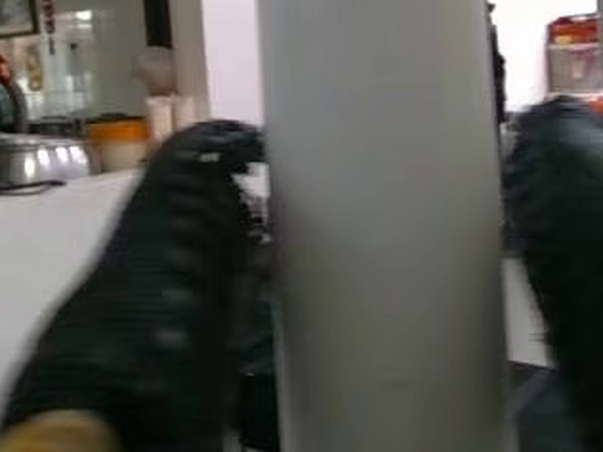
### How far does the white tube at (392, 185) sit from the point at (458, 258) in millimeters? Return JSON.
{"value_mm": 12}

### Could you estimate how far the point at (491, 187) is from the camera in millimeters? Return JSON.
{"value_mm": 93}

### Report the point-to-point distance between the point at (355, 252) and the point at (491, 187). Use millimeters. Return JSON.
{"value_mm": 19}

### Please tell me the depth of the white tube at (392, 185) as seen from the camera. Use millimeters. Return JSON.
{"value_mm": 87}

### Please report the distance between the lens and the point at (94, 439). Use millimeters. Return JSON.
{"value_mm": 108}

